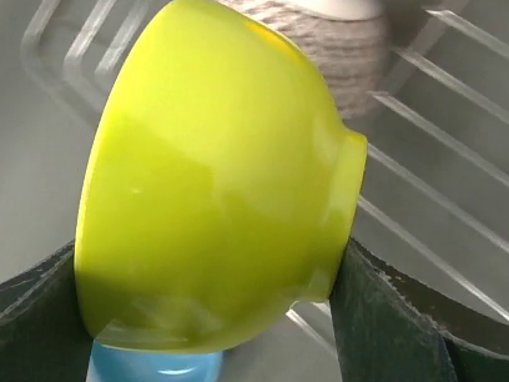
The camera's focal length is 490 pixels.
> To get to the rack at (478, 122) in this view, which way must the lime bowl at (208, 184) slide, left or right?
right
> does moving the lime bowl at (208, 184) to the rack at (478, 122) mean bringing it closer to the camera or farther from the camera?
farther
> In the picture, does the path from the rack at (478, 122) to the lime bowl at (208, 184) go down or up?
down
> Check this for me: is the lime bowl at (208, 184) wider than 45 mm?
Yes
